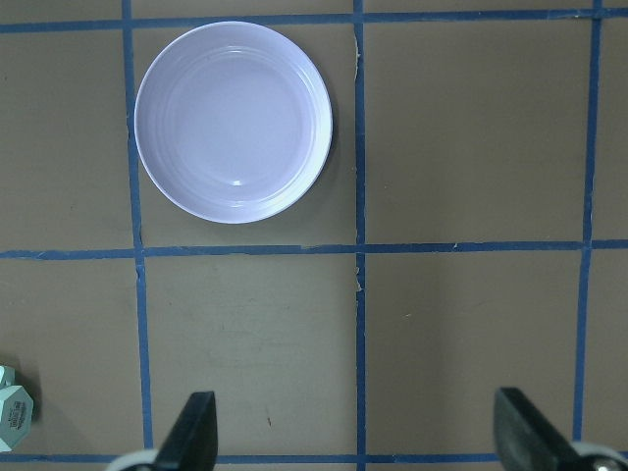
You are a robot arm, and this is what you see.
**Question:** how far forward along the approach axis is the plate seen at (234, 108) relative to the finger tips
**Answer:** 0.341 m

**Question:** If I wanted my jaws lined up with the plate seen at (234, 108), how far would I slide sideways?
**Answer:** Left by 0.103 m

**Question:** In the gripper's own coordinates, how far up or down is the plate seen at (234, 108) from its approach axis?
**Answer:** Up by 0.157 m

